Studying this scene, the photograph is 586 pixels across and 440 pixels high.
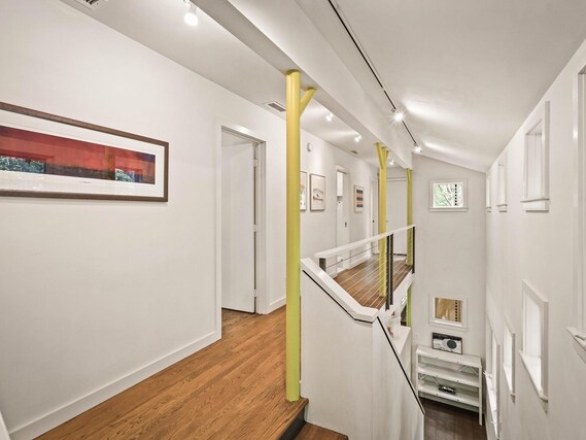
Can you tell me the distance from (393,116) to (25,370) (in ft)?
14.5

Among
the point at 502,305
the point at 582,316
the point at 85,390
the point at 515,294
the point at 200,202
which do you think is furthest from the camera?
the point at 502,305

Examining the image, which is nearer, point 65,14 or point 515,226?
point 65,14

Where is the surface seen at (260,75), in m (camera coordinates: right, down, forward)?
(-0.31, -1.33, 2.91)

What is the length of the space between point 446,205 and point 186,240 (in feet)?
22.0

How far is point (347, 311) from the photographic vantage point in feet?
6.58

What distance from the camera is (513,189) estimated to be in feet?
12.1

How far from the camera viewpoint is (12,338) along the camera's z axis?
5.55ft

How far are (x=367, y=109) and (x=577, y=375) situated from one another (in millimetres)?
2889

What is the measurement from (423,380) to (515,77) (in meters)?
7.23

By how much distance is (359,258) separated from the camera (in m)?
7.30

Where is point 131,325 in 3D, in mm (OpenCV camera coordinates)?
(-1190, 772, 2300)

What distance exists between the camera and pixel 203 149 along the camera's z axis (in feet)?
9.66

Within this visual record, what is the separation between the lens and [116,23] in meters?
2.10

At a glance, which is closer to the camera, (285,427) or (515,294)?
(285,427)

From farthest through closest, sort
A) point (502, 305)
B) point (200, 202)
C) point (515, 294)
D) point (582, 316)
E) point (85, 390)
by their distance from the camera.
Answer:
point (502, 305) > point (515, 294) > point (200, 202) > point (85, 390) > point (582, 316)

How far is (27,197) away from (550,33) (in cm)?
294

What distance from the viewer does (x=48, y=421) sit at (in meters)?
1.83

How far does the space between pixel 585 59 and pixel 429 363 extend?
7.42m

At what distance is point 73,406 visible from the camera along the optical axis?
76.3 inches

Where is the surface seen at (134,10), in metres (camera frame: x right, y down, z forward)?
(-1.00, -1.32, 1.98)

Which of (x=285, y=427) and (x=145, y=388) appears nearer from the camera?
(x=285, y=427)

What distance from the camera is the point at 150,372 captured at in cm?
243
